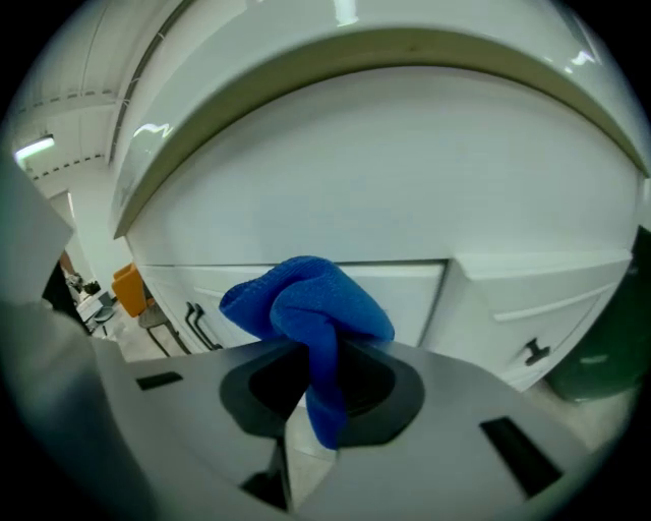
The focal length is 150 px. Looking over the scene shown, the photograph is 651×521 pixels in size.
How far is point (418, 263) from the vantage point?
0.080 meters

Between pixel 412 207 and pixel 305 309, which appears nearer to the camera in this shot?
pixel 412 207

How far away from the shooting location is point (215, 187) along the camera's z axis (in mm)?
90

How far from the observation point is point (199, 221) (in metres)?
0.109

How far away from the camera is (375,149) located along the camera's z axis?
5.9cm

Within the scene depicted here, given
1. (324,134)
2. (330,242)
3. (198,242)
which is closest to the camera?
(324,134)

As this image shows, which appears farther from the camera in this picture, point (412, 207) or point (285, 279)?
point (285, 279)

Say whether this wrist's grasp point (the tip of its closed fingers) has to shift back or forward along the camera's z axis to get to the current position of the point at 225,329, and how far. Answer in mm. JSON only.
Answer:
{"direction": "forward", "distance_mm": 96}

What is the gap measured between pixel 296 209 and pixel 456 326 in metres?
0.133

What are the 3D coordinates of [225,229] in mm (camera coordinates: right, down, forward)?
(-79, -20, 105)

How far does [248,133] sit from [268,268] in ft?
0.295

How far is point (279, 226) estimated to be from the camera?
9.2 cm

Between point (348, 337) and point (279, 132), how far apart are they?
12.4 centimetres

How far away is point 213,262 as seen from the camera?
130 millimetres

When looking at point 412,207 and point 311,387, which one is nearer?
point 412,207

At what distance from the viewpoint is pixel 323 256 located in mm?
93

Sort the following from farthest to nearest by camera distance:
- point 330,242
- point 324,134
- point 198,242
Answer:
1. point 198,242
2. point 330,242
3. point 324,134

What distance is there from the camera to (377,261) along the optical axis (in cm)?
8.6

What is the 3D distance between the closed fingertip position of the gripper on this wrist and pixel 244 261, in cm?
7.7

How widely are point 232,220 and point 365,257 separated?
0.312ft

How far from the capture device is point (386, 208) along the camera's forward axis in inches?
2.79

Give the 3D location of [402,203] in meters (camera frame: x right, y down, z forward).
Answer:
(0.036, -0.025, 0.068)

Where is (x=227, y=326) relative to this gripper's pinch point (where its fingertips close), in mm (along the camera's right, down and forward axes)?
(-143, 54, 90)

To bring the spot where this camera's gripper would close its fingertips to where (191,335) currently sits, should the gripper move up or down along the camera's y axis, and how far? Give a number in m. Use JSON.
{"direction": "down", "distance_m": 0.184}

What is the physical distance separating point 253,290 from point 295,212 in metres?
0.057

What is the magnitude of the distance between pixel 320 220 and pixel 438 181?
0.062 metres

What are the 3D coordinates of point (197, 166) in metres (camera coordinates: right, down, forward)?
(-0.097, -0.067, 0.085)
